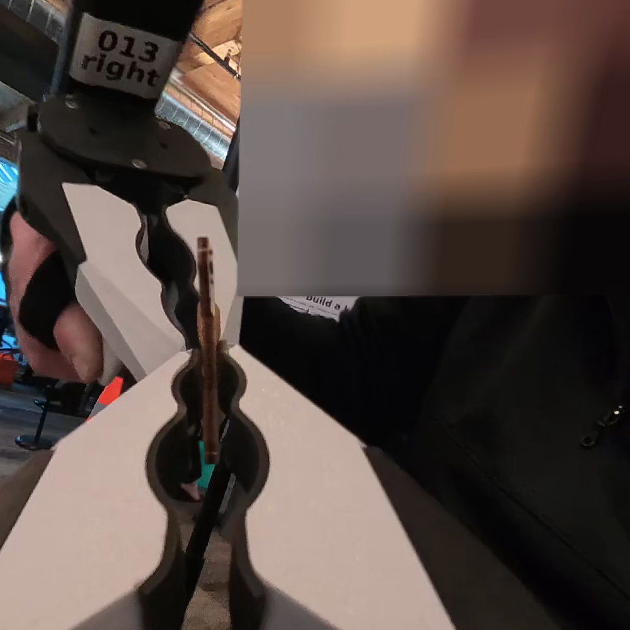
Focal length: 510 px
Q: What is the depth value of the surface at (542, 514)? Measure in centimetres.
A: 27.3 centimetres
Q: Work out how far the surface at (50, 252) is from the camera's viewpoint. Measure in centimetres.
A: 19.4 centimetres
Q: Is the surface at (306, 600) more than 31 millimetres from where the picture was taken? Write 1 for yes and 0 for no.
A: 1
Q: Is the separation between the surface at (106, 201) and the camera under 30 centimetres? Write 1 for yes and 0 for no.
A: 1
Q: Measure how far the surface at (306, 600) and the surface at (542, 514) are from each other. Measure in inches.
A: 9.8 inches
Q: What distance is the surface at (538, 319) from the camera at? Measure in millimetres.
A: 340 millimetres
